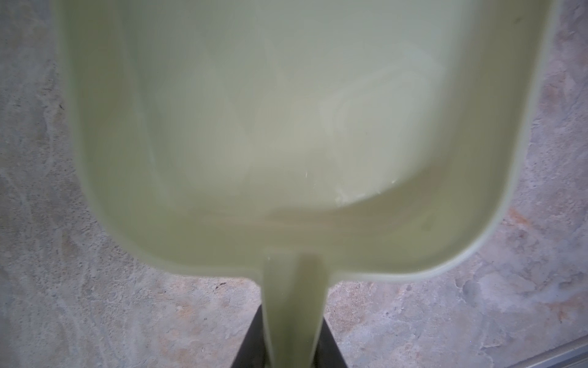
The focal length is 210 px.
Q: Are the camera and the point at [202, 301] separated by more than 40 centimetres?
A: no
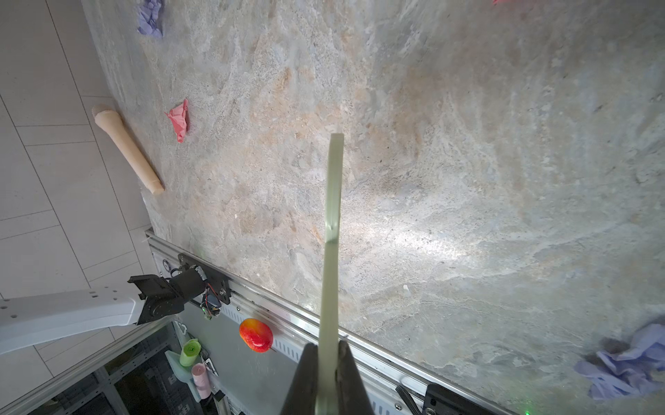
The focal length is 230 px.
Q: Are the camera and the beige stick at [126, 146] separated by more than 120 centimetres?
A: no
